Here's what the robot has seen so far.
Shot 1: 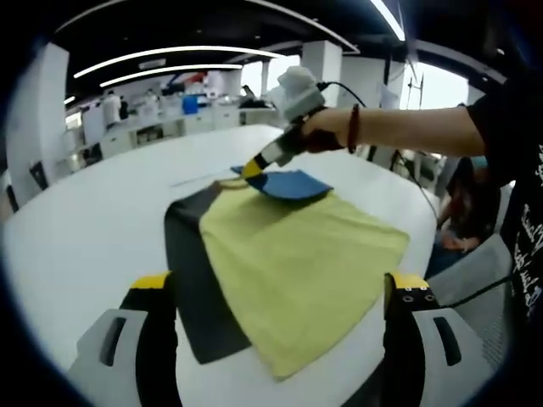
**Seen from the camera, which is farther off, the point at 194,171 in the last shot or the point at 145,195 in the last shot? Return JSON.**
{"estimate": "point at 194,171 in the last shot"}

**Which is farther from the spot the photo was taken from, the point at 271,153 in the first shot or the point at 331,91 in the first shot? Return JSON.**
{"estimate": "point at 331,91 in the first shot"}

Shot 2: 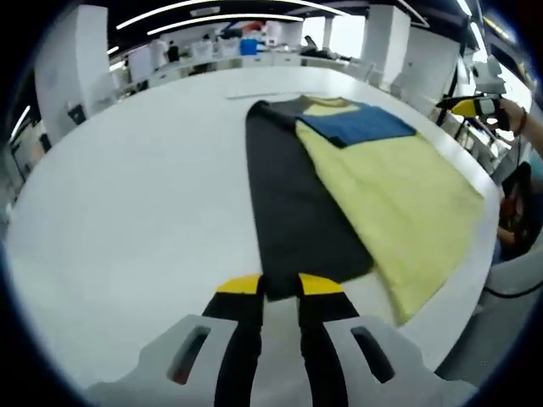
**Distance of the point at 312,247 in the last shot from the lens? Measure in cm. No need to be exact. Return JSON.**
{"estimate_cm": 14}

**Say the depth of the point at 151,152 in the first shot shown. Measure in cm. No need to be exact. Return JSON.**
{"estimate_cm": 72}

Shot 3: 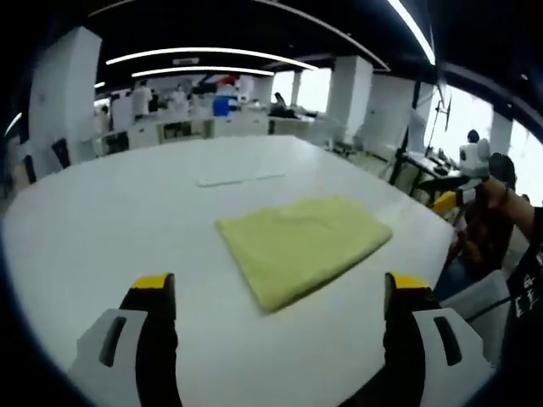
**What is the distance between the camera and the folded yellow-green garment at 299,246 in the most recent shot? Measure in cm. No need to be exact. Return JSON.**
{"estimate_cm": 34}

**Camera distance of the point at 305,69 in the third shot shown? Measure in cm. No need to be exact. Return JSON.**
{"estimate_cm": 473}

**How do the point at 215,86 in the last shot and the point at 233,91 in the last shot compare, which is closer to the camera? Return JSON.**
{"estimate": "point at 215,86 in the last shot"}

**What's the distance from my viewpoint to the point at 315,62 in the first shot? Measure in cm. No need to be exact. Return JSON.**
{"estimate_cm": 310}

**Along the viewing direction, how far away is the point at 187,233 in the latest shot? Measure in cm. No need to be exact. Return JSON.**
{"estimate_cm": 33}

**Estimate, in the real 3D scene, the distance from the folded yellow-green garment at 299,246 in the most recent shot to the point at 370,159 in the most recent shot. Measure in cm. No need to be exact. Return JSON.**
{"estimate_cm": 453}

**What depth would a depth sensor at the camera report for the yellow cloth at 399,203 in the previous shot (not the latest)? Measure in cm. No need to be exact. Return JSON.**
{"estimate_cm": 17}

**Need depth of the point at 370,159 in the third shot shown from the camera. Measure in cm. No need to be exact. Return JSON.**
{"estimate_cm": 407}

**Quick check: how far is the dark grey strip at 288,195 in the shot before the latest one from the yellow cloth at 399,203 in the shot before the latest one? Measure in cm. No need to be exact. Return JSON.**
{"estimate_cm": 13}

